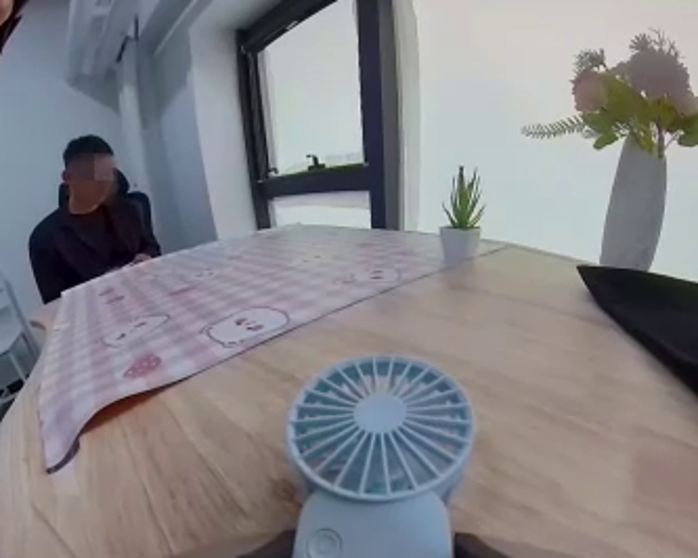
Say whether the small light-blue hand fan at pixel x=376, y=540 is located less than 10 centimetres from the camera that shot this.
Yes.
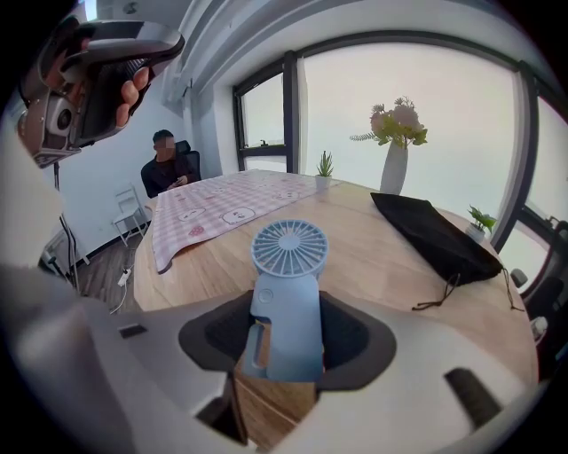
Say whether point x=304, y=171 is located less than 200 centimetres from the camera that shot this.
Yes.
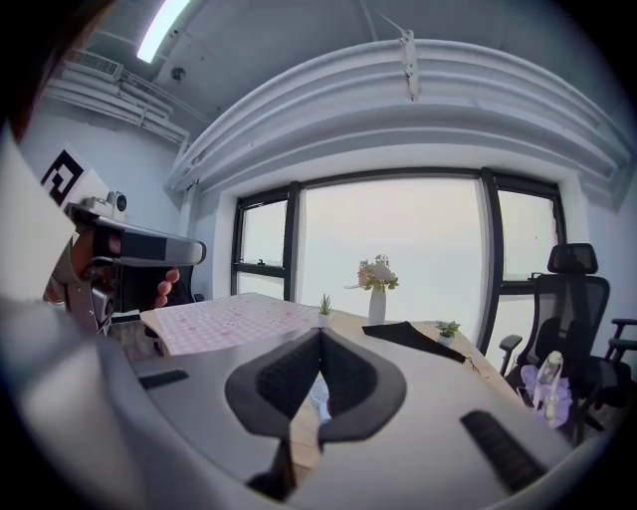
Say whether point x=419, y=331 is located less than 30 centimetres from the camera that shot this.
No.
